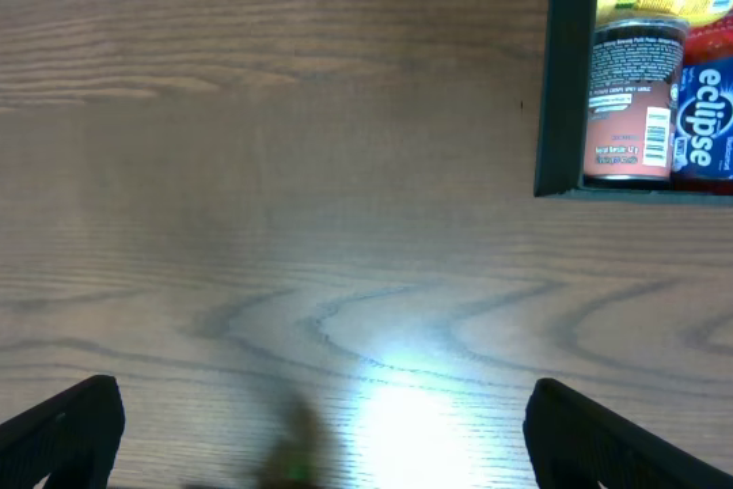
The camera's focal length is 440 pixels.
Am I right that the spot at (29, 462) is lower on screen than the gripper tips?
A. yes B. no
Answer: A.
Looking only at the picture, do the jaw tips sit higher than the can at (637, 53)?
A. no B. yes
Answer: A.
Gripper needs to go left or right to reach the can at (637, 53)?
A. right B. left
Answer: A.
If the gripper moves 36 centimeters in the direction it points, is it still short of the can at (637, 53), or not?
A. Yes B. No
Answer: B.
